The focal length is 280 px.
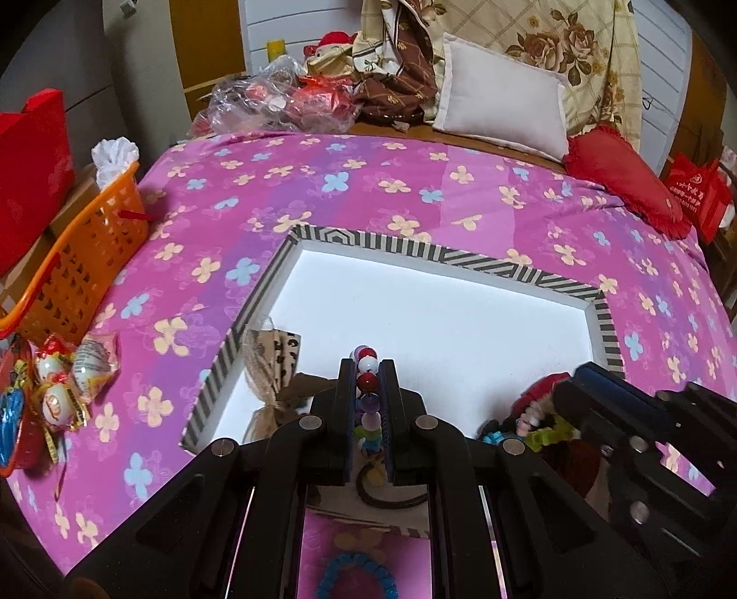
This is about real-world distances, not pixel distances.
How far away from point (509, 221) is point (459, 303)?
154 millimetres

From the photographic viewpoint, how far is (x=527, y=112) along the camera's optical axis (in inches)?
21.72

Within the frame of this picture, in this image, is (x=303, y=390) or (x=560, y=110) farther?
(x=560, y=110)

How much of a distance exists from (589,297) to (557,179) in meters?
0.34

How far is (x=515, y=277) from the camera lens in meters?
0.25

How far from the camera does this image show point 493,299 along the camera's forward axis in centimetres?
25.5

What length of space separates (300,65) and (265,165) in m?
0.47

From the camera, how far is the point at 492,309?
9.82 inches

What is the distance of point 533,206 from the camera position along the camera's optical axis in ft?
1.10

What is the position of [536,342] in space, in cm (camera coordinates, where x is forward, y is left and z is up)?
(22.7, -16.0, -3.8)

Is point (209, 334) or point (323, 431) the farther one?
point (209, 334)

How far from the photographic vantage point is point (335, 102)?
23.33 inches

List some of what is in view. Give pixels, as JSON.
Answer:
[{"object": "bead bracelet", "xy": [367, 373]}]

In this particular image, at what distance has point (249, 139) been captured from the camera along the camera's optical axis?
533mm

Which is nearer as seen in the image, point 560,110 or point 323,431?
point 323,431

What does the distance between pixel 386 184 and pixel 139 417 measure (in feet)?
1.38

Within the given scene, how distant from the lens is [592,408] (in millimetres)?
79

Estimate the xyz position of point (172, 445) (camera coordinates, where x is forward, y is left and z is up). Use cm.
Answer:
(17.4, 15.9, -12.0)
